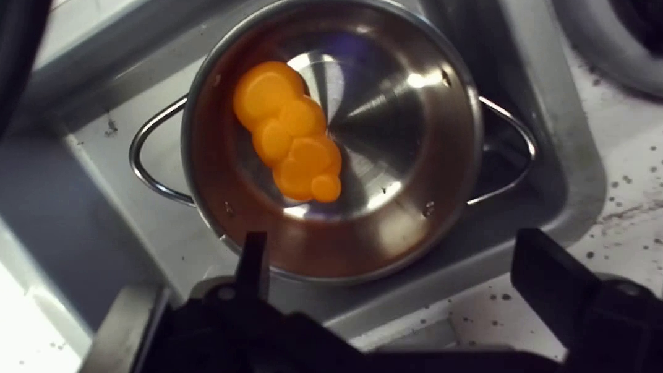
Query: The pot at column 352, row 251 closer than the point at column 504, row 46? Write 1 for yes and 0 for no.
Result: 0
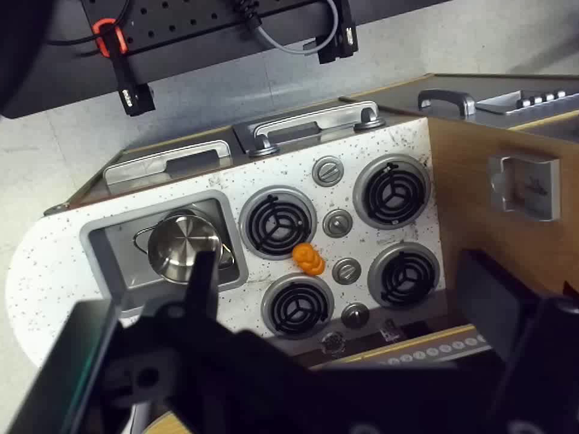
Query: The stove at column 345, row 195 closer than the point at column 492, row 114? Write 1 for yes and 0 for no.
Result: 0
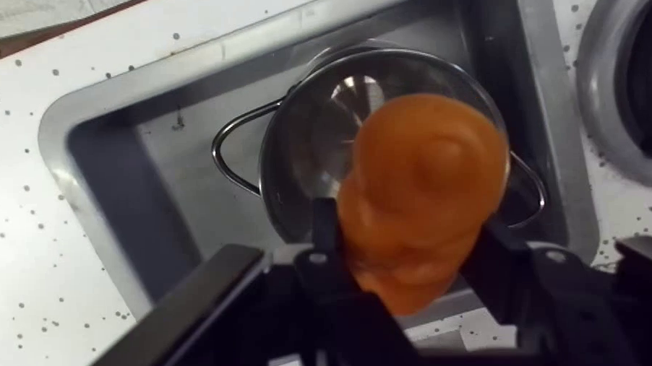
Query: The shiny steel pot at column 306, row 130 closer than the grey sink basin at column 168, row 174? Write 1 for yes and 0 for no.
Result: 1
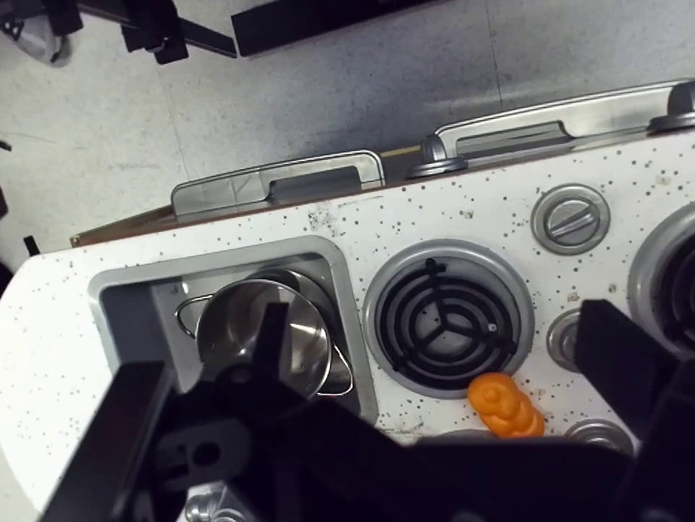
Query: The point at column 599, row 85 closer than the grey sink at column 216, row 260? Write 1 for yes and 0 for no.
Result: 0
